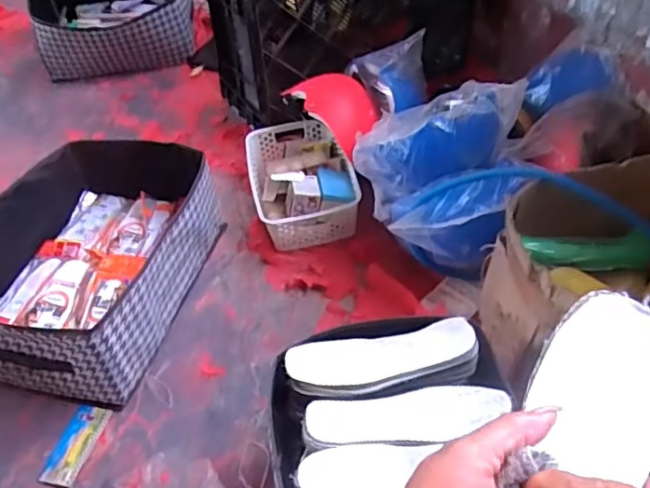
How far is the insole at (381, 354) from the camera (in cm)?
72.9
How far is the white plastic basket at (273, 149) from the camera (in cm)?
119.3
